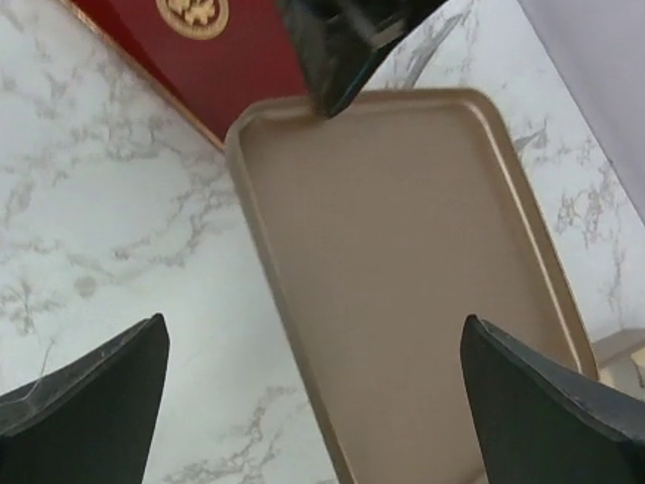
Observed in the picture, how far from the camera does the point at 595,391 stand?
0.096 m

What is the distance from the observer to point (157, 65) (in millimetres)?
407

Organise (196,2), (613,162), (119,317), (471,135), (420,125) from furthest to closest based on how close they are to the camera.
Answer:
(613,162) > (196,2) > (119,317) > (471,135) > (420,125)

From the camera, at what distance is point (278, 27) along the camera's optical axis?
0.463 metres

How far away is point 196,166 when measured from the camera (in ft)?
1.349

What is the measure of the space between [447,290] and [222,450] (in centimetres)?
20.0

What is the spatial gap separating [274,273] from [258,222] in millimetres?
20

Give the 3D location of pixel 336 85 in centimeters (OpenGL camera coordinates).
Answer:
(0.6, 6.4, -23.6)

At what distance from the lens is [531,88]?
2.018 feet

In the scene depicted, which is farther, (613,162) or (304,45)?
(613,162)

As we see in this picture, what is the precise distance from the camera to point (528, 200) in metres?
0.335

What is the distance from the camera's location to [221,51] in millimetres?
434

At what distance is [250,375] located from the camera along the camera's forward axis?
405 millimetres

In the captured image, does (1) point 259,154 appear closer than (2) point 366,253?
Yes

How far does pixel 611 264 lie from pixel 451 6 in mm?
325

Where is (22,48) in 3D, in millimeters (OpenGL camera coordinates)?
(-191, 124, -366)

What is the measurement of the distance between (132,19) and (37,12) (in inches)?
2.37

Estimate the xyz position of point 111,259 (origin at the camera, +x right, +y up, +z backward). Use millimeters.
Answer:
(-136, -11, -372)

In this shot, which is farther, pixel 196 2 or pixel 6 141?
pixel 196 2

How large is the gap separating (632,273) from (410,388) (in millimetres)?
509

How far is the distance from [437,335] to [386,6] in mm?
162

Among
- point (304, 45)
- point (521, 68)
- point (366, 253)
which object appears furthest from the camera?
point (521, 68)

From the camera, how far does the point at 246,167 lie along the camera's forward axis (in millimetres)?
229
